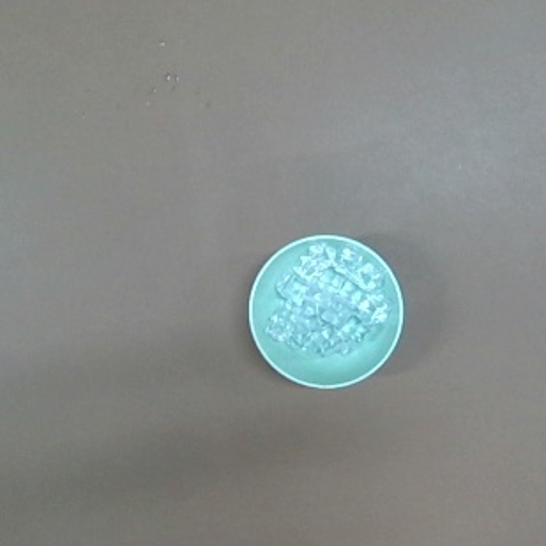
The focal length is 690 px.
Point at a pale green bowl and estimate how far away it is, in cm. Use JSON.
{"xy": [320, 371], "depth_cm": 61.4}
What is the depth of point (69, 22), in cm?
60.6
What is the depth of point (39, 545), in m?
0.673
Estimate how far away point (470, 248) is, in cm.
63.8
